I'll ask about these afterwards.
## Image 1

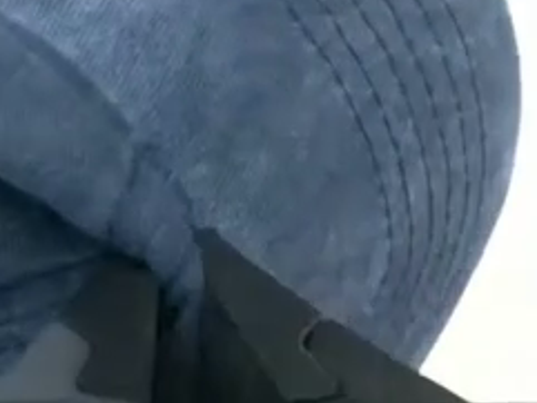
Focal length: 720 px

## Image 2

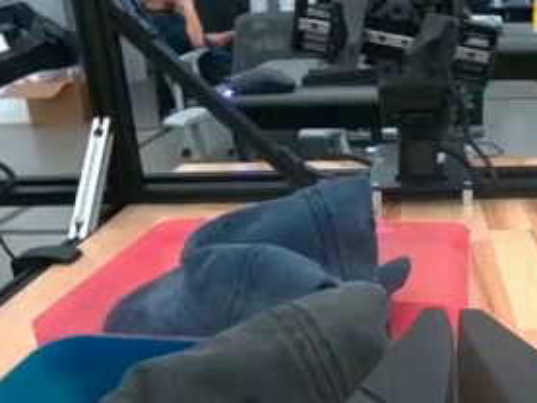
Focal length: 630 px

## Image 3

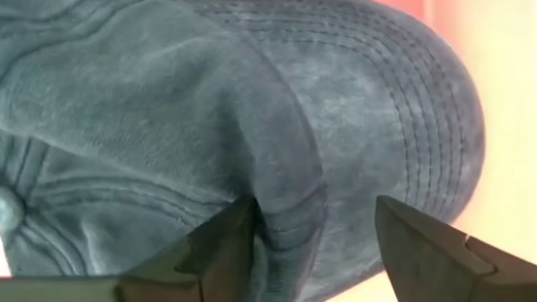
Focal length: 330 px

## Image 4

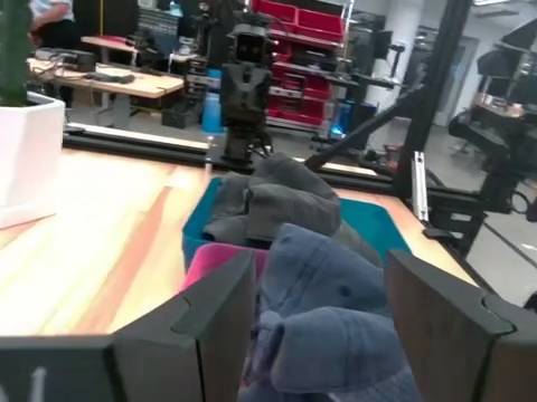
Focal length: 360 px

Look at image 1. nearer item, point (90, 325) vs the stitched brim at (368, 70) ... point (90, 325)
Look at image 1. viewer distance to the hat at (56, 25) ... 8.4 cm
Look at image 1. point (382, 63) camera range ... 10.9 cm
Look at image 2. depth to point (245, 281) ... 35.7 cm
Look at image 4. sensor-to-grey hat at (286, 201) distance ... 36.7 cm
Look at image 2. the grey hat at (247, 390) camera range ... 24.6 cm
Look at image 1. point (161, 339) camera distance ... 8.8 cm
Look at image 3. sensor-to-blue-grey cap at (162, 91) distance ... 10.9 cm
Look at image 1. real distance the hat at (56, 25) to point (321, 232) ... 4.7 cm
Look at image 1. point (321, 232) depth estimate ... 10.7 cm
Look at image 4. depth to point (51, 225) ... 46.4 cm
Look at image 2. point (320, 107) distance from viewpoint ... 108.9 cm
